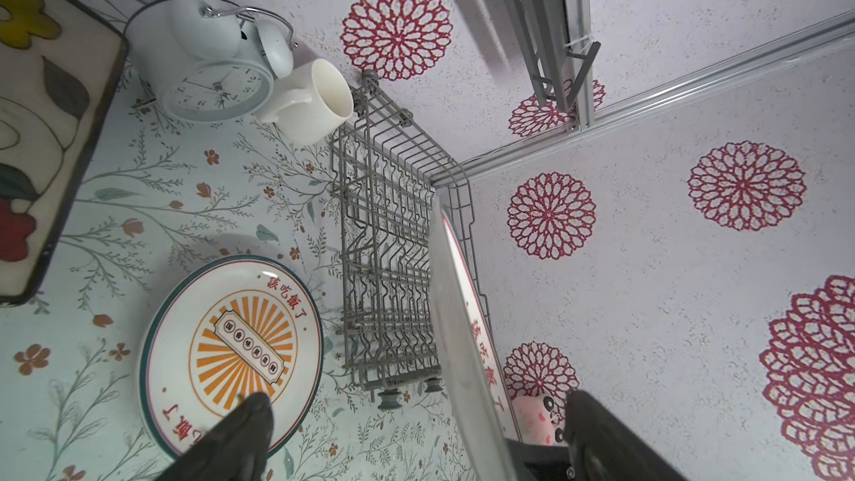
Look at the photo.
1. What's the distance to the plate at column 235, row 335 from the camera position?
[A] 302 millimeters
[B] 31 millimeters
[C] 66 millimeters
[D] 141 millimeters
[A]
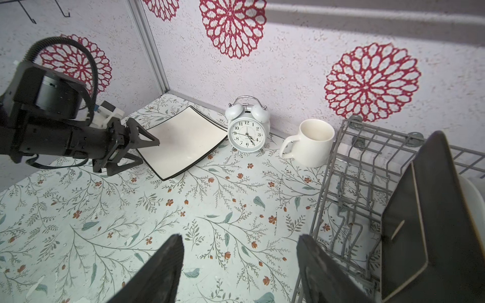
2. What's the distance to the white mug from the camera position?
[A] 387 millimeters
[B] 791 millimeters
[A]
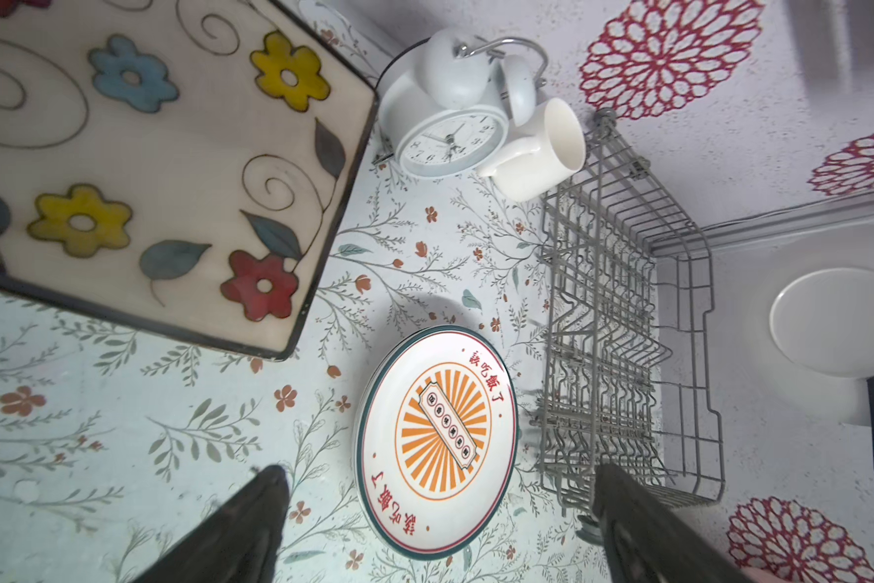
3. What's the distance to the flower-patterned square plate at column 185, row 118 from the camera position?
[A] 184 millimeters
[B] 288 millimeters
[C] 704 millimeters
[D] 450 millimeters
[A]
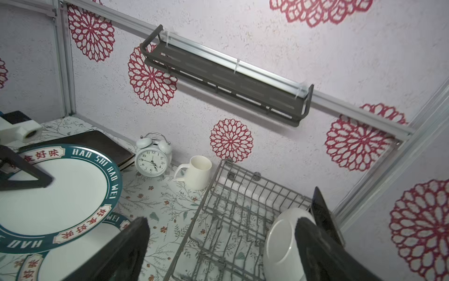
4. What's the distance to the plate at column 49, row 216 from the camera position?
[A] 256 millimeters
[B] 108 millimeters
[C] 166 millimeters
[D] 70 millimeters
[A]
